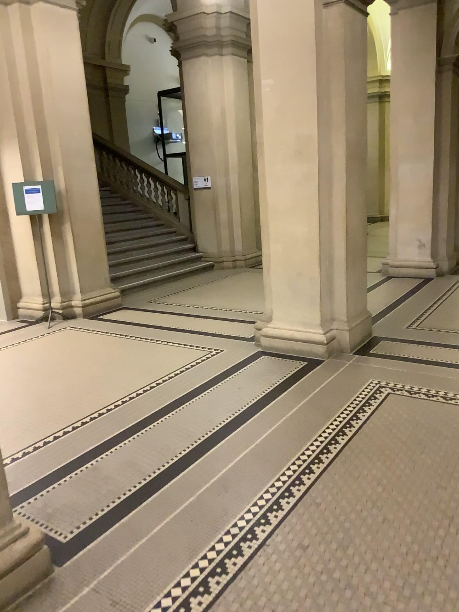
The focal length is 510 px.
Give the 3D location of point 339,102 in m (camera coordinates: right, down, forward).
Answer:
(0.99, -1.75, 4.51)

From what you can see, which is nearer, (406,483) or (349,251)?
(406,483)

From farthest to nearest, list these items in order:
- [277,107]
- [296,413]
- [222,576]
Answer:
[277,107] → [296,413] → [222,576]

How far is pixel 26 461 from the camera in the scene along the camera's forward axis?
3.13 meters

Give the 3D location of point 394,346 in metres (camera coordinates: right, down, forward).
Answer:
(1.57, 0.45, 4.78)

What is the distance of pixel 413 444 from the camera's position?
3.07 meters

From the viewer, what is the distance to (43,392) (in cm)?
427

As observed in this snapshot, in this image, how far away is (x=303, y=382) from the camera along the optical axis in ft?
13.6

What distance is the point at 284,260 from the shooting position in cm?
476

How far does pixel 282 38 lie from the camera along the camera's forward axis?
435 centimetres

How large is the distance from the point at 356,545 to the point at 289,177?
316cm

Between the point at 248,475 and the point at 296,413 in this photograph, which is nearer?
the point at 248,475

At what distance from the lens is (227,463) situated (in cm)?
301

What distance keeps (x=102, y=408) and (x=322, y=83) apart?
129 inches

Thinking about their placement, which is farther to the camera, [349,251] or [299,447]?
[349,251]

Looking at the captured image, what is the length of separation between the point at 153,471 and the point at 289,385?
4.89 feet

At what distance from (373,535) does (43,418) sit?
8.24 ft

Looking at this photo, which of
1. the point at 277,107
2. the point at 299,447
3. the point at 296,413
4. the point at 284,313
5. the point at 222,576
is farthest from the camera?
the point at 284,313

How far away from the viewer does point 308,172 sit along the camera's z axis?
4453mm

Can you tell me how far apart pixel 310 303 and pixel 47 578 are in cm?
320

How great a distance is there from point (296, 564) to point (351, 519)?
0.41 m

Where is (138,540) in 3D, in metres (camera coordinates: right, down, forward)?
(-0.42, 1.14, 2.39)

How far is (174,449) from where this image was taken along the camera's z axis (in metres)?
3.21
